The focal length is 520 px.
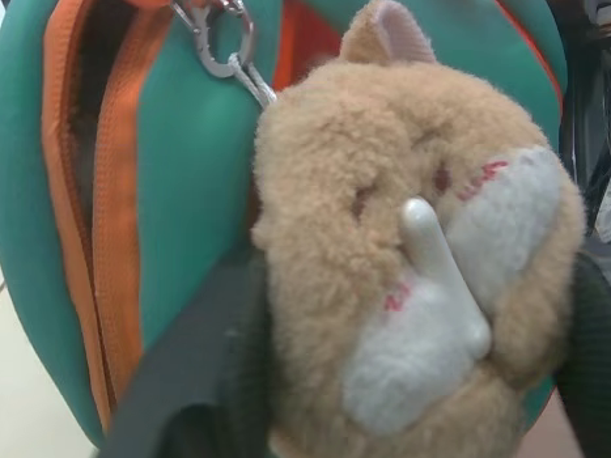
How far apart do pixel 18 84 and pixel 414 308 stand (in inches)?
3.08

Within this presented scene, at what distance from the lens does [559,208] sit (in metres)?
0.076

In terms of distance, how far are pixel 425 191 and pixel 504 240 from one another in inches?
0.53

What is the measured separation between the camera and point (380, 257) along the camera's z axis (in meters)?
0.072

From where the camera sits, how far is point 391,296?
7.2 cm

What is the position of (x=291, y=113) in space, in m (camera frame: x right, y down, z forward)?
(-0.002, -0.019, 0.083)

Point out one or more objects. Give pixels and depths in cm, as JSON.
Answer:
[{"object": "fuzzy tan plush animal", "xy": [415, 274], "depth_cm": 7.4}]

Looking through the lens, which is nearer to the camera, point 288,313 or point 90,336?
point 288,313

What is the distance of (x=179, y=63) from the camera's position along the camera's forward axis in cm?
8.9

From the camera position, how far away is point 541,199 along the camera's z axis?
75 mm

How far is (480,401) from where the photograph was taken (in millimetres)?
71

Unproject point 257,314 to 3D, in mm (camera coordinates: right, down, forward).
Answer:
(-6, 11, 70)

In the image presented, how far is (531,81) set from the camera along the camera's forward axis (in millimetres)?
132

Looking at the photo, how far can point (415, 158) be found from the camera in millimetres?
77

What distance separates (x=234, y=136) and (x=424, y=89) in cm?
3.3

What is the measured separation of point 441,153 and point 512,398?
0.123 ft
